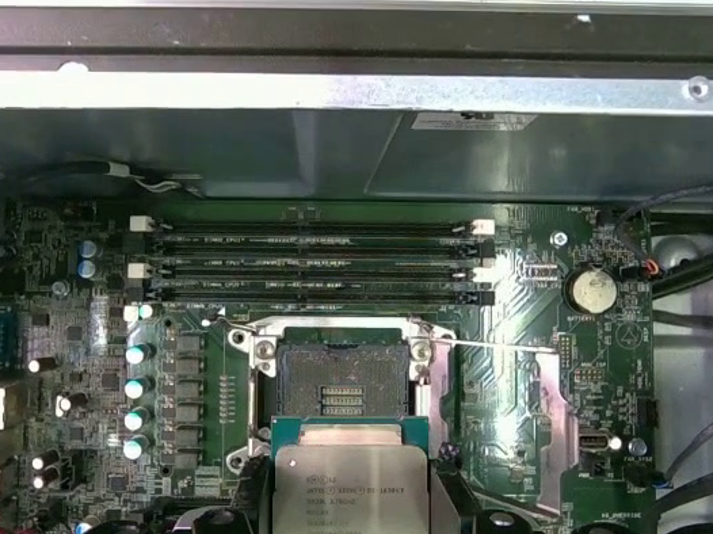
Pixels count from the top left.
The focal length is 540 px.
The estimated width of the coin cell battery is 2.3 centimeters.
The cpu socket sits 24.1 centimeters from the camera.
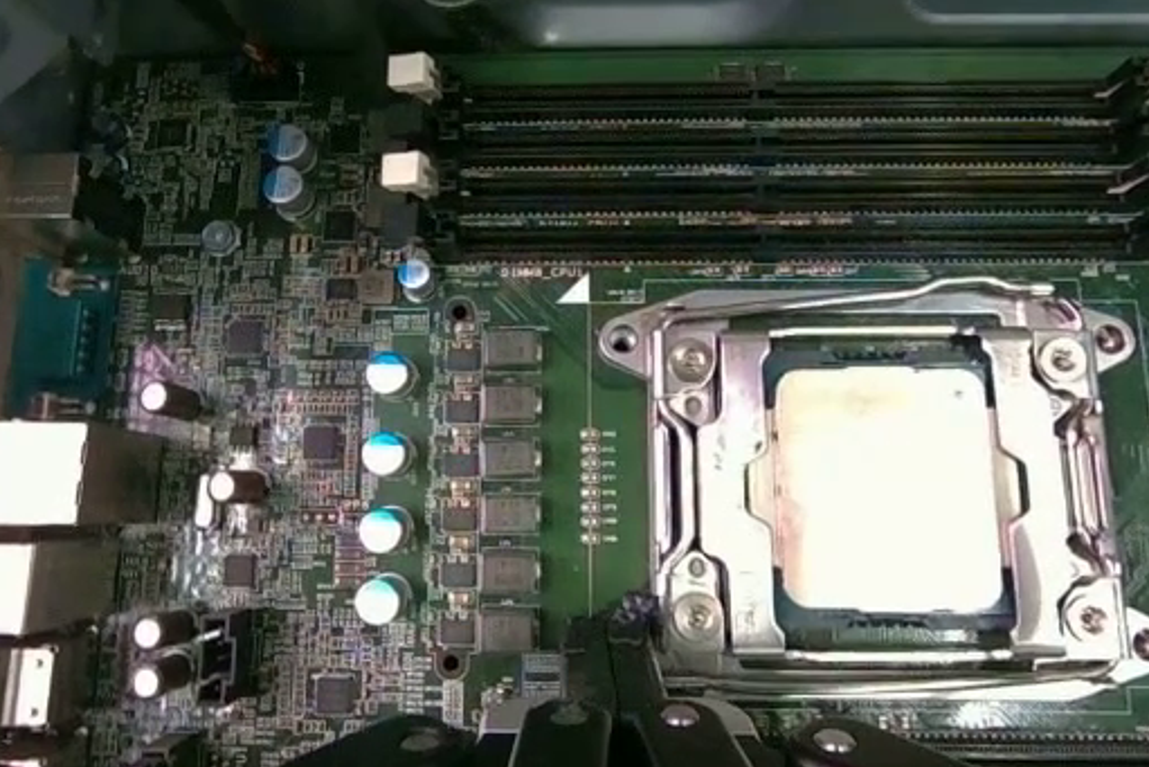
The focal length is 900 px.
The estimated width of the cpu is 4.0 centimeters.
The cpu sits 16.1 centimeters from the camera.
